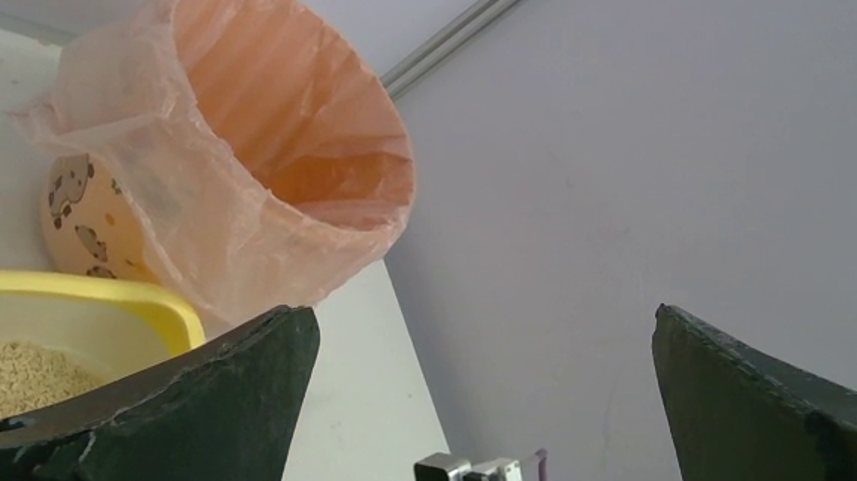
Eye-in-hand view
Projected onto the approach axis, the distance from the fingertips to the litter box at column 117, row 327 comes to fourteen centimetres.
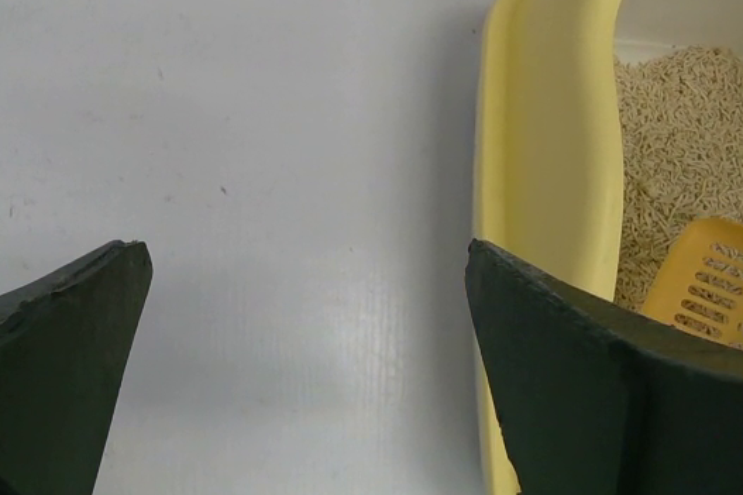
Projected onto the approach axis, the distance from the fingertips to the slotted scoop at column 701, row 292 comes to eight centimetres.
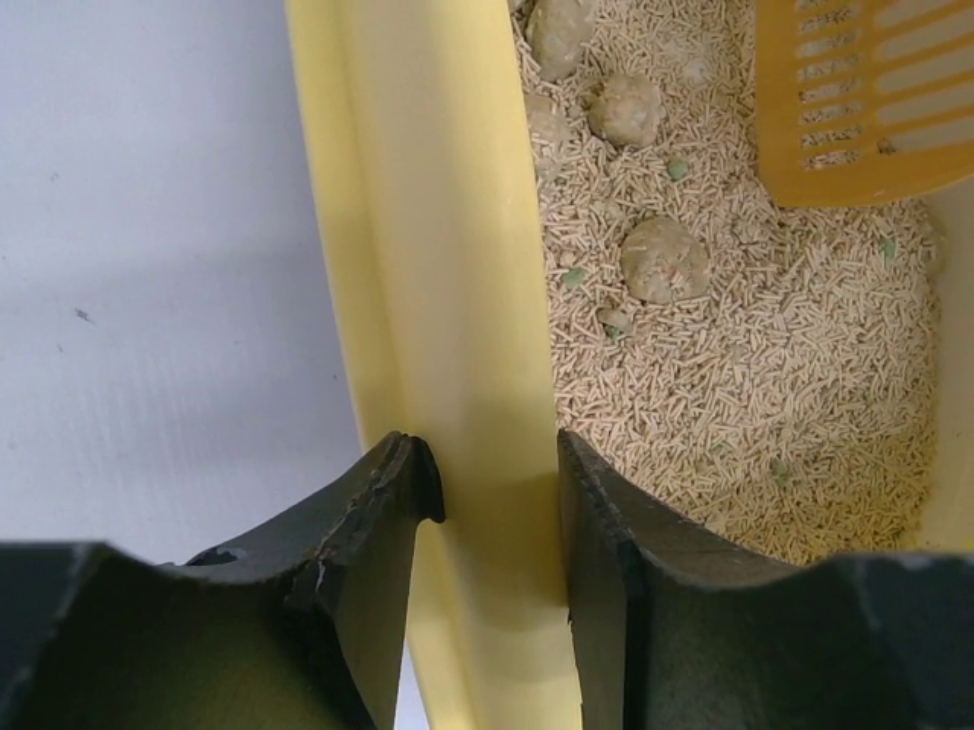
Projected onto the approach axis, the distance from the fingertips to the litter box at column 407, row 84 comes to two centimetres.
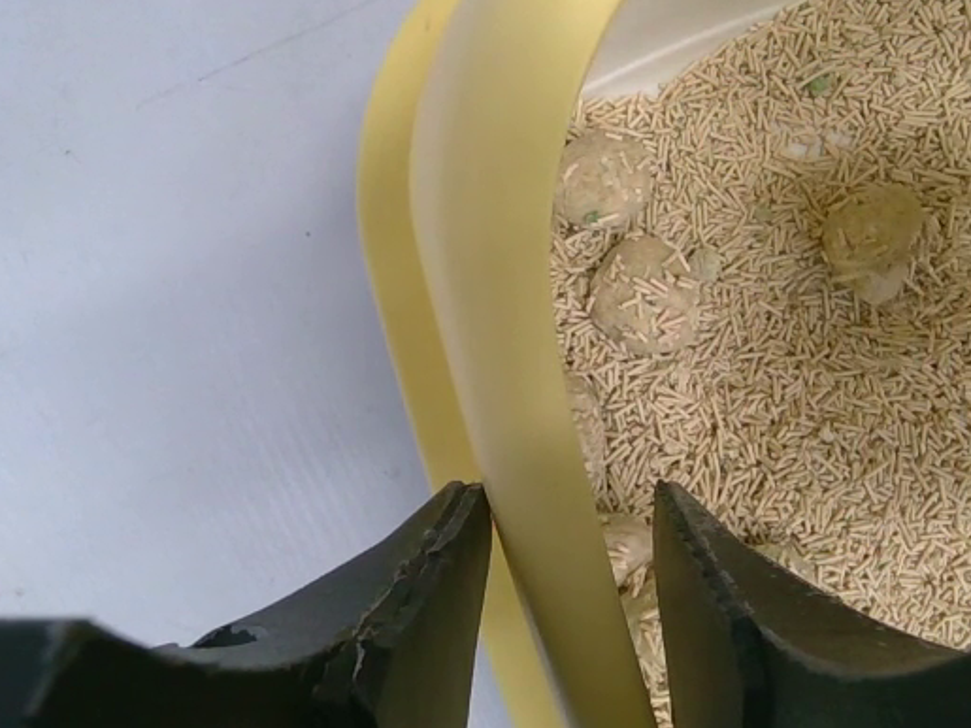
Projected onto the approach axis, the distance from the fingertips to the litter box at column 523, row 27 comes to three centimetres.
